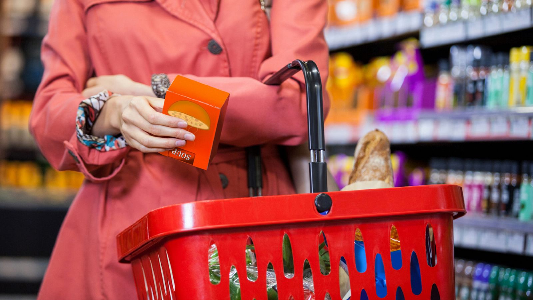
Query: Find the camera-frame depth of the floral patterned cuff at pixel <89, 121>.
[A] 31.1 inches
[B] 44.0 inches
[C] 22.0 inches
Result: [B] 44.0 inches
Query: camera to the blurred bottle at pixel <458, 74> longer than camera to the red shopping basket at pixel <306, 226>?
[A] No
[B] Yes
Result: [B] Yes
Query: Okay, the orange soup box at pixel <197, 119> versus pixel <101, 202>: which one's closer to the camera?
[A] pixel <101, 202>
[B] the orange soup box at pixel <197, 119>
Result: [B] the orange soup box at pixel <197, 119>
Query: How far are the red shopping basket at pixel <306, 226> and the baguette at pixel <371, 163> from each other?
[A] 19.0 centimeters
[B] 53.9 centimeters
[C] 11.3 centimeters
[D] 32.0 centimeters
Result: [D] 32.0 centimeters
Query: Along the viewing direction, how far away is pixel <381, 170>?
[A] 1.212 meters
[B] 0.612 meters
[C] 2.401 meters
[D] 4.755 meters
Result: [A] 1.212 meters
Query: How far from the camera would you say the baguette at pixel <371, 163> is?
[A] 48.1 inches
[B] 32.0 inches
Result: [A] 48.1 inches
